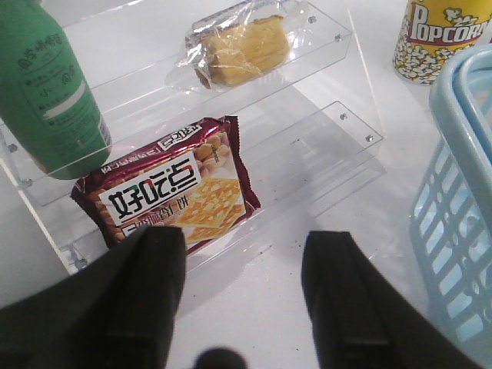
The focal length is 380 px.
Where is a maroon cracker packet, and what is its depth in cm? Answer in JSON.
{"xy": [185, 181], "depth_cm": 32.6}
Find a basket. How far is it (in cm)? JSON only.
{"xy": [451, 209], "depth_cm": 29.7}
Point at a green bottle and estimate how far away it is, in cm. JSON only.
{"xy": [50, 111], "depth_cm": 26.6}
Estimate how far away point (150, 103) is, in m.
0.53
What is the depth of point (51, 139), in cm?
28.3
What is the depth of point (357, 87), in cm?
54.4
